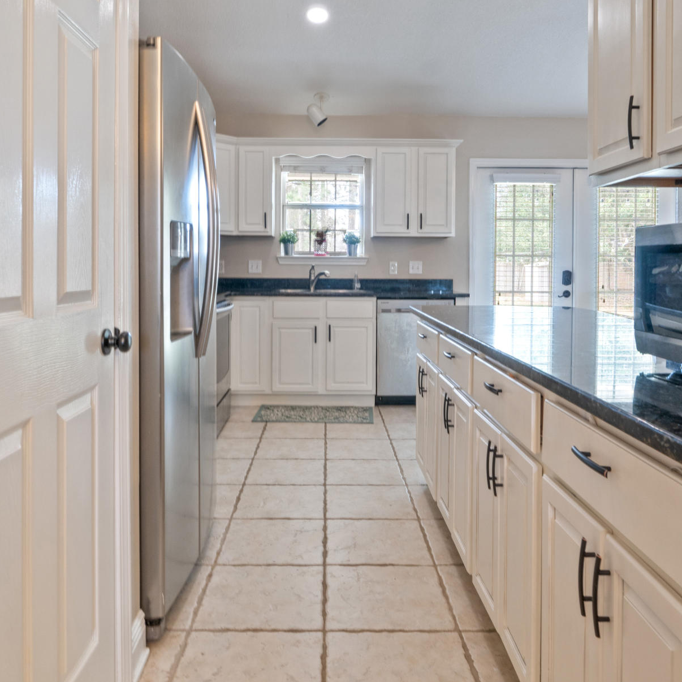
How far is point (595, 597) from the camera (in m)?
0.913
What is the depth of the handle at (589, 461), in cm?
97.5
